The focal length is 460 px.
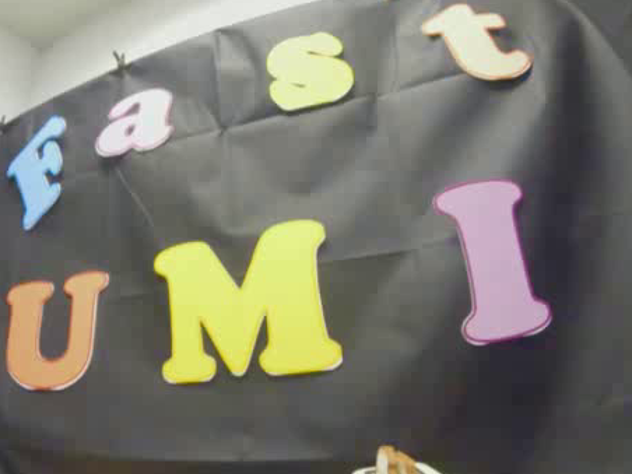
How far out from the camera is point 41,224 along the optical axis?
1.02 meters

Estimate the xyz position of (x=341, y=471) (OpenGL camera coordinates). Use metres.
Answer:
(0.056, -0.434, -0.653)

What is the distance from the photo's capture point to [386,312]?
73.2 centimetres

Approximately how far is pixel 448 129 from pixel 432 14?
1.550 ft

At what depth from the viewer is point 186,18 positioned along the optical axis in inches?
83.00

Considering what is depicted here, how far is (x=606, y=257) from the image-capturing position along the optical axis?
0.65 metres

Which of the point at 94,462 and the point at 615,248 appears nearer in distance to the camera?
the point at 615,248

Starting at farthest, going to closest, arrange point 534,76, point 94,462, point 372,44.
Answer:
point 372,44, point 534,76, point 94,462

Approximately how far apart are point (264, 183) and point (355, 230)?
22.8 cm

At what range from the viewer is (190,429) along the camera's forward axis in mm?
714

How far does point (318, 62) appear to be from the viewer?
3.433 ft

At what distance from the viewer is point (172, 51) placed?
1229 millimetres

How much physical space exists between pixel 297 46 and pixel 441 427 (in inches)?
40.92

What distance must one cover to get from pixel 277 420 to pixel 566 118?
0.83 m

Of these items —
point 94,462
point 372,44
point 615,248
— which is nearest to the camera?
point 615,248

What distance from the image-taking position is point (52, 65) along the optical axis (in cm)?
232.5

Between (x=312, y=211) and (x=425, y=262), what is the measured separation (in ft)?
0.79

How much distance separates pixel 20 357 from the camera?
0.84 meters

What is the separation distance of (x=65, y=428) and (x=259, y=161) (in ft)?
2.50

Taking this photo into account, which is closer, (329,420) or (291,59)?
(329,420)

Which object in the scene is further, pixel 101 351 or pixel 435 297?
pixel 101 351

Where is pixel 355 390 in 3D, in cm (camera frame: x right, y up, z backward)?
(7.0, -27.9, -69.3)

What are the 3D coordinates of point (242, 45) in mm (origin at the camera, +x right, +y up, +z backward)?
(-181, 616, -1155)
